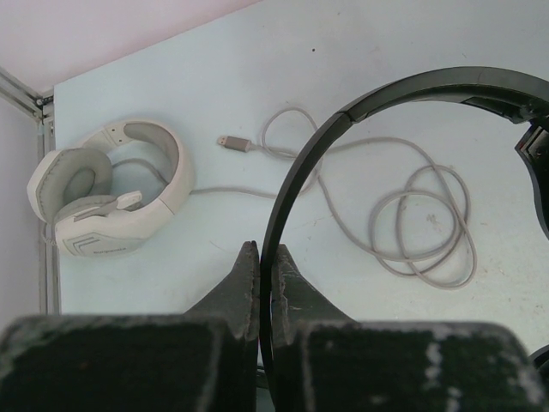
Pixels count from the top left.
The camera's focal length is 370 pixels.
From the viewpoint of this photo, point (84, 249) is 44.6 centimeters away.
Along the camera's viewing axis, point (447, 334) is 3.4 centimeters out.
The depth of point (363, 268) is 43.1 centimeters.
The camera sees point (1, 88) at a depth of 61.2 centimeters.
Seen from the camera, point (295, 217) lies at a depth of 47.0 centimeters.
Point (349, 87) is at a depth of 51.5 centimeters.
